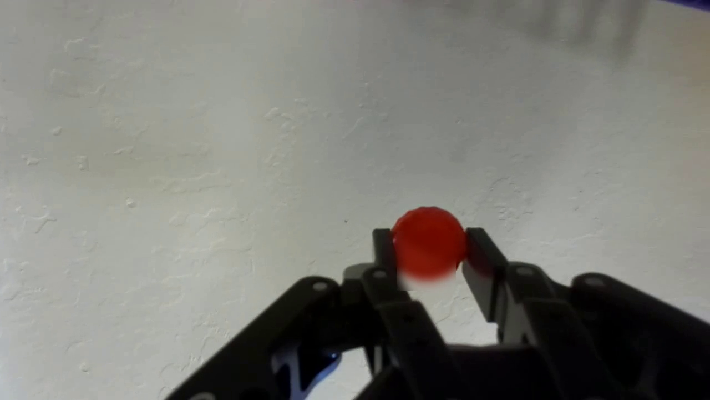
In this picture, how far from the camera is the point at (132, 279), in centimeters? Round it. roughly 32 centimeters
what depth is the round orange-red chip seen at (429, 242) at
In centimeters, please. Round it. roughly 16 centimeters
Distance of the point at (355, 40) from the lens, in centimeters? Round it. roughly 33 centimeters
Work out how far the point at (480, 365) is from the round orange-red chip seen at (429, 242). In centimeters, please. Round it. roughly 7 centimeters
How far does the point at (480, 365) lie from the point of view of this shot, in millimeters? roughly 91 millimeters
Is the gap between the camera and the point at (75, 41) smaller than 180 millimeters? nope
